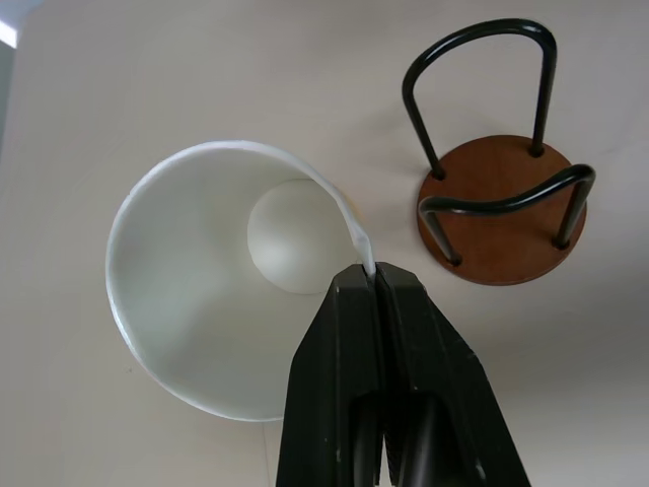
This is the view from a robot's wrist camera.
### If I drew a straight line from pixel [240, 302] to pixel [530, 272], how long would it be? Measure in cm. Round it. Return JSON.
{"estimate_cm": 18}

### If I drew a straight line from pixel [366, 277] to pixel [582, 161], how long would it be? Measure in cm. Round it. Return JSON.
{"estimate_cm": 23}

### If I drew a straight line from pixel [353, 338] to pixel [271, 281], how long would it be? Measure in cm. Round it. Return JSON.
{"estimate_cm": 11}

